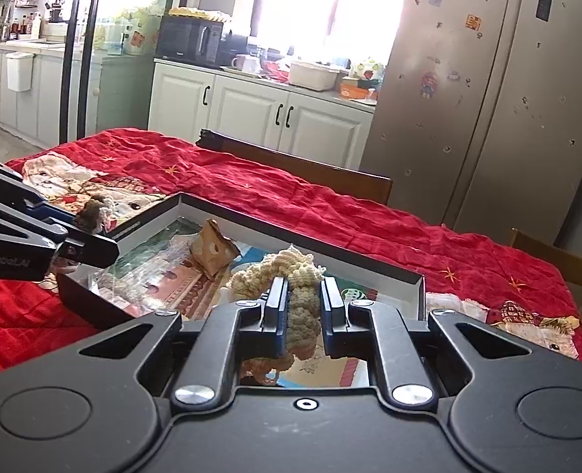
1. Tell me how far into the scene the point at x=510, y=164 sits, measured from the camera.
approx. 1.2 m
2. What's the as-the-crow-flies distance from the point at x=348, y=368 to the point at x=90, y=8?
approx. 2.0 m
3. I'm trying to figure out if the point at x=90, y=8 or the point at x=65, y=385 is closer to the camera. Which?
the point at x=65, y=385
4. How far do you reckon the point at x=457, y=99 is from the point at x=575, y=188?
approx. 0.6 m
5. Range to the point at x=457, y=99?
approx. 1.2 m
